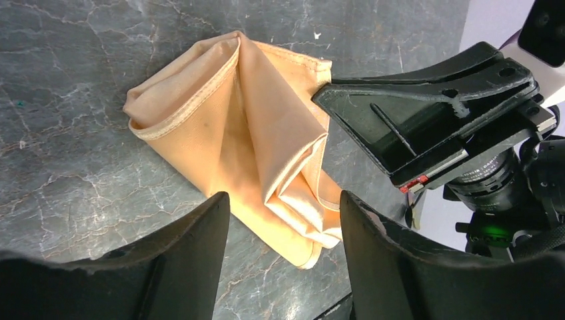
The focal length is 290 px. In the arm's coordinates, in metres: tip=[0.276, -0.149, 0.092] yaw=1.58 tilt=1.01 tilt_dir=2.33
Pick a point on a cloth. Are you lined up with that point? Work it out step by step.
Cloth: pixel (222, 111)
Spot straight below the gripper: (213, 173)
Error right in the picture ≈ 0.003 m
Error up in the picture ≈ 0.040 m
Picture right, in the arm's axes = (cos(yaw), sin(yaw)) = (cos(1.58), sin(1.58)) = (-0.009, 1.000)
Picture up, in the arm's axes = (-sin(yaw), cos(yaw)) = (-1.000, -0.009)
Move = error right × picture right + error up × picture up = 0.003 × (-0.009, 1.000) + 0.040 × (-1.000, -0.009) = (-0.040, 0.003) m
Target = tip + move = (0.276, -0.149) + (-0.040, 0.003) = (0.236, -0.146) m
Distance to move = √((-0.040)² + 0.003²) = 0.040 m
Lined up (within 0.02 m)? 0.040 ≥ 0.02, so no
